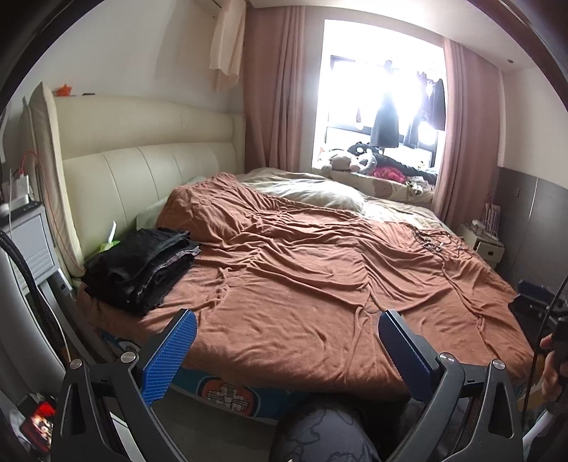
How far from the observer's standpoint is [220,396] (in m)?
0.432

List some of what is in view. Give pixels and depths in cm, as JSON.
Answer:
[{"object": "cream headboard", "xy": [141, 166], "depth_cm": 77.5}, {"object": "wide bed", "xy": [408, 261], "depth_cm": 78.9}, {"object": "grey pillow", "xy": [312, 189], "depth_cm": 136.2}, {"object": "rumpled brown blanket", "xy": [302, 277], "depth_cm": 63.9}]

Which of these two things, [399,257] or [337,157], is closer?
[399,257]

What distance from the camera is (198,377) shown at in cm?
43.6

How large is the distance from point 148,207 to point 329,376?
91.1cm

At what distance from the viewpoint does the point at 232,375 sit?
1.195 feet

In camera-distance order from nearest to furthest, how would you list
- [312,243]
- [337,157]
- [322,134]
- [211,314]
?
[211,314], [312,243], [337,157], [322,134]

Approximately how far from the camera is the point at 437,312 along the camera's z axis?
51.7cm

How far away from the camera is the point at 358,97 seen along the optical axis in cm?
191.6

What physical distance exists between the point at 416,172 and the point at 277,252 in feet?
5.985

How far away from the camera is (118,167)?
0.648 meters

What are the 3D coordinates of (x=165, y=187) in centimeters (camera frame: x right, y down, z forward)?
(-59.0, -29.0, 93.9)

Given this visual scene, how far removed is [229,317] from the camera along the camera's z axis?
0.472m

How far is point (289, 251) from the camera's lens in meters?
0.810

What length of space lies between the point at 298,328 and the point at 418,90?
2535 millimetres

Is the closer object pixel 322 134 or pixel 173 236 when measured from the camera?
pixel 173 236

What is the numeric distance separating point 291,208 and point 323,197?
0.757ft

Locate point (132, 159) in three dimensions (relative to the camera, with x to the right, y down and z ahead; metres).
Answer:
(-0.662, -0.374, 0.727)
